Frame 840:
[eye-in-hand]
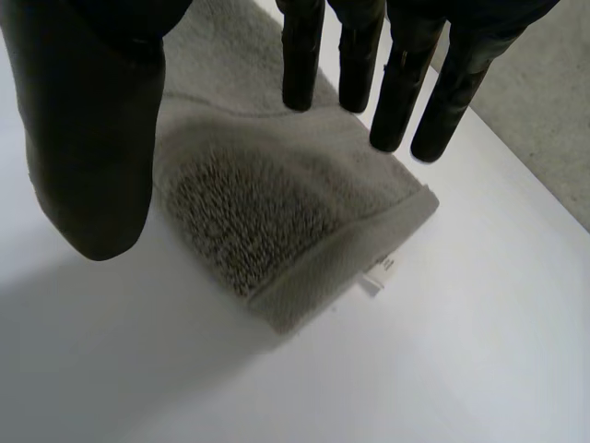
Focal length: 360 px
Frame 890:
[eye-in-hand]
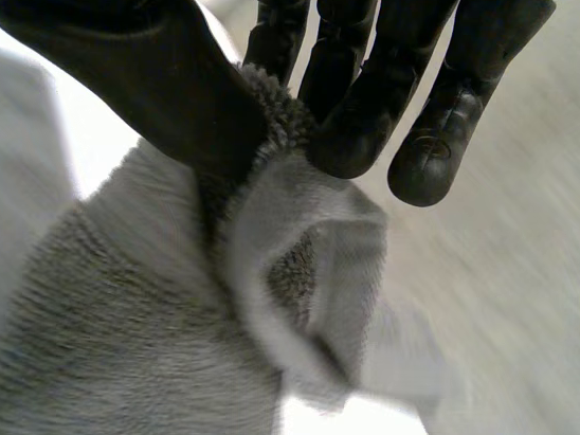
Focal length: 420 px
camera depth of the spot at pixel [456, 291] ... 60 cm
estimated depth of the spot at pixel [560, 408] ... 53 cm
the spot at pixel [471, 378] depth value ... 59 cm
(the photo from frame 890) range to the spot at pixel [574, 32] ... 54 cm
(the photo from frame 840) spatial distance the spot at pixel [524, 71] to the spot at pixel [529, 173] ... 16 cm
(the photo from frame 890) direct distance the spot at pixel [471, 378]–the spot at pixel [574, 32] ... 49 cm
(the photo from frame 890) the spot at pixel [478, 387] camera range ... 58 cm
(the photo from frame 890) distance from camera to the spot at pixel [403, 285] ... 64 cm
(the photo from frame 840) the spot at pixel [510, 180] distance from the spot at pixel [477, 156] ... 6 cm
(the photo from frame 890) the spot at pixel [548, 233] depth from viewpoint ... 55 cm
